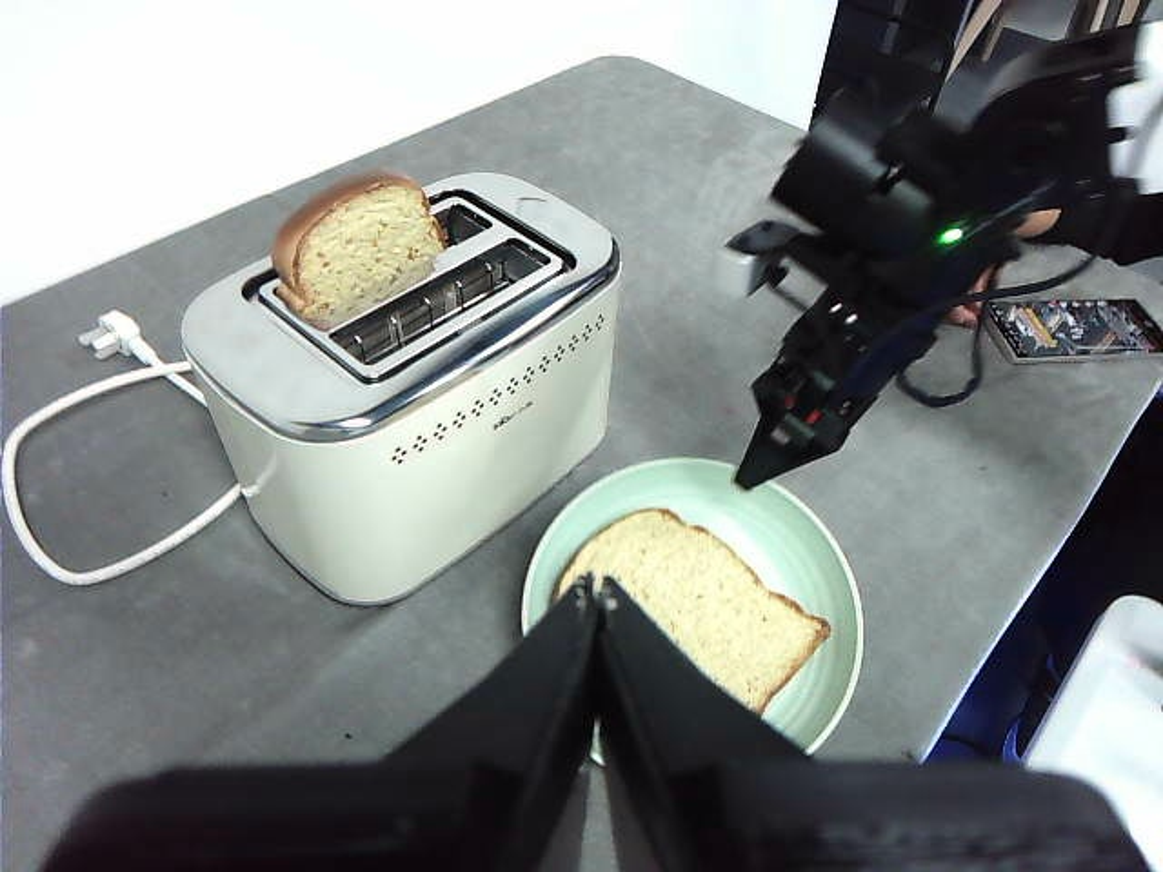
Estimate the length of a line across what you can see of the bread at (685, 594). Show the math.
Actual size ≈ 15.0 cm
Opposite edges: (591, 539), (801, 662)
Size in pixels = √((801 − 591)² + (662 − 539)²) = 243 px
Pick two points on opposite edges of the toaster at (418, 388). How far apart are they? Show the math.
Actual size ≈ 25.6 cm
Opposite edges: (234, 471), (617, 300)
Size in pixels = √((617 − 234)² + (471 − 300)²) = 419 px
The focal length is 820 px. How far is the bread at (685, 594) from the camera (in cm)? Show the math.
Distance from the camera = focal length × actual size / size in pixels = 820 × 15.0 / 243 = 50.6 cm
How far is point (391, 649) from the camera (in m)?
0.52
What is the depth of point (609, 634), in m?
0.11
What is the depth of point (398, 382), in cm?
42.5
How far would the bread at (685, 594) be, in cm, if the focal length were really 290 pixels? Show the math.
Distance from the camera = focal length × actual size / size in pixels = 290 × 15.0 / 243 = 17.9 cm
